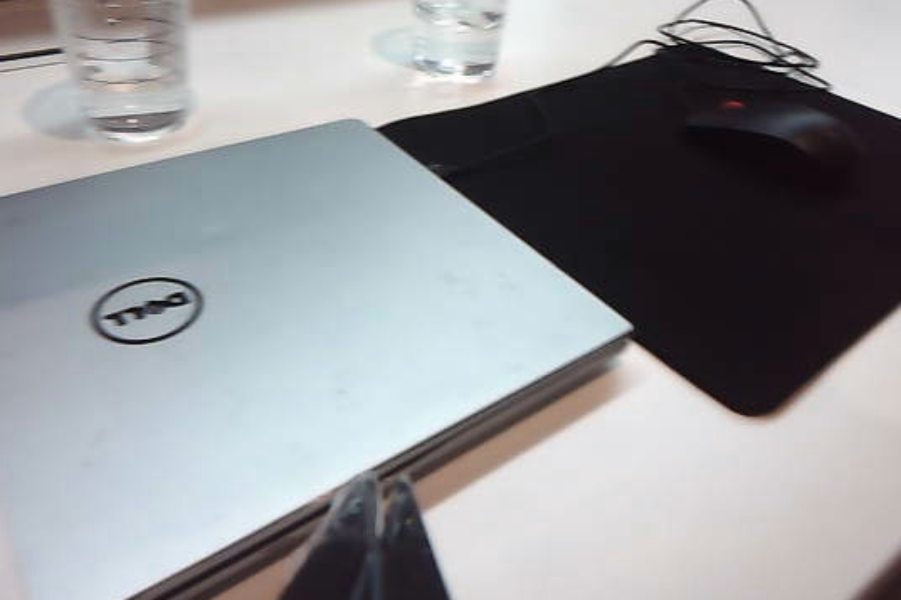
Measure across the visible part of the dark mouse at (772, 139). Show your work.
Real size ≈ 4.4 cm
Edge pixels: (765, 164), (785, 103)
Apparent size = √((785 - 765)² + (164 - 103)²) = 64 px
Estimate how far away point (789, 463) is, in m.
0.29
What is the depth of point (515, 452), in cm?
28.3
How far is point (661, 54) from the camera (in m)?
0.66
